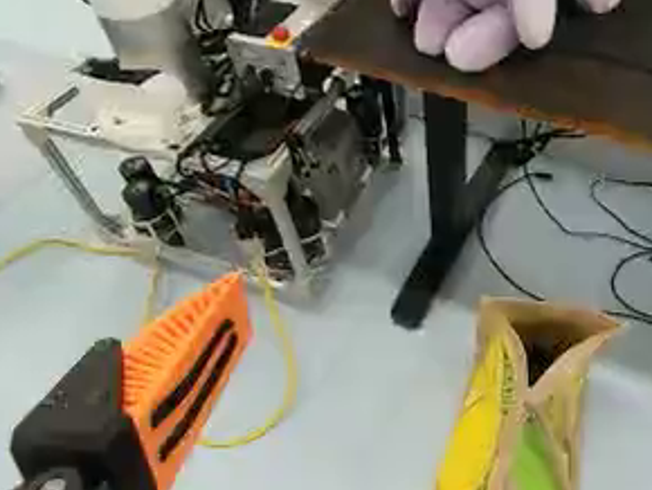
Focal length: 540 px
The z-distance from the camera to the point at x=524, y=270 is 1.120 metres.
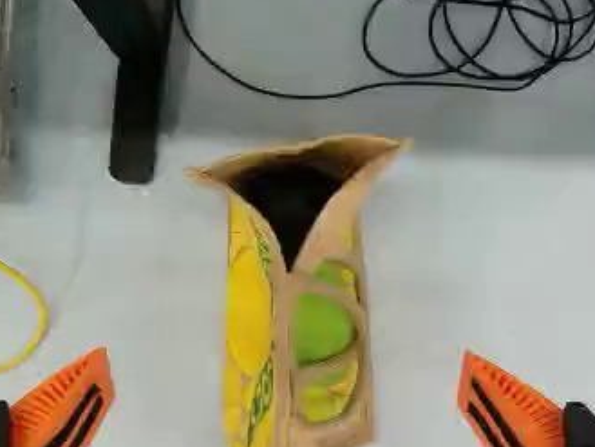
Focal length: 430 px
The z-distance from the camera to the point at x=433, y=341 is 0.664 metres.
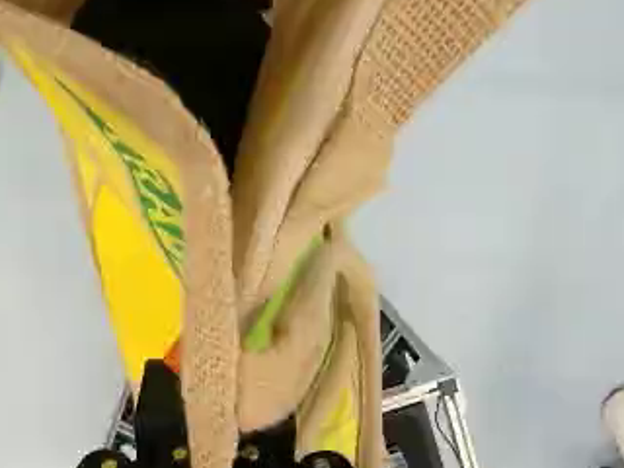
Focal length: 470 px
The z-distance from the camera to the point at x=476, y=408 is 1.323 metres.
